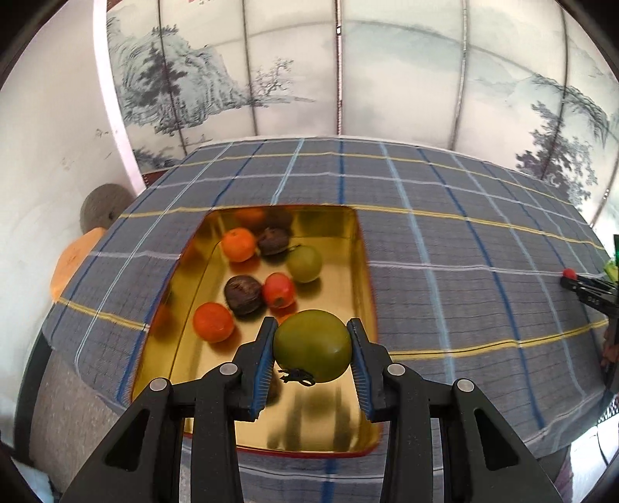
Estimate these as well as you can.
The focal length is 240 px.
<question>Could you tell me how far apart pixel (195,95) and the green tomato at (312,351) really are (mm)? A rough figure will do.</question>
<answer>1414 mm</answer>
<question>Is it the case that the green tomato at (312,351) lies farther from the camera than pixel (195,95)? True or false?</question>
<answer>false</answer>
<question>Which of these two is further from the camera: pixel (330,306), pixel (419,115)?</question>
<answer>pixel (419,115)</answer>
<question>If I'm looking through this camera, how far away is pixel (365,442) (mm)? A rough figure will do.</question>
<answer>133 mm</answer>
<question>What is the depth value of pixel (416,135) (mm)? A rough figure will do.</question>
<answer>818 mm</answer>
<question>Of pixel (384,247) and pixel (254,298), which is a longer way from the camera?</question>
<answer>pixel (384,247)</answer>
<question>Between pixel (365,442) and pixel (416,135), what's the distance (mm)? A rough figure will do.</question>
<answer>1030 mm</answer>
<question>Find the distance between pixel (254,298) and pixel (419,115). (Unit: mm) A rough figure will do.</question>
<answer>957 mm</answer>
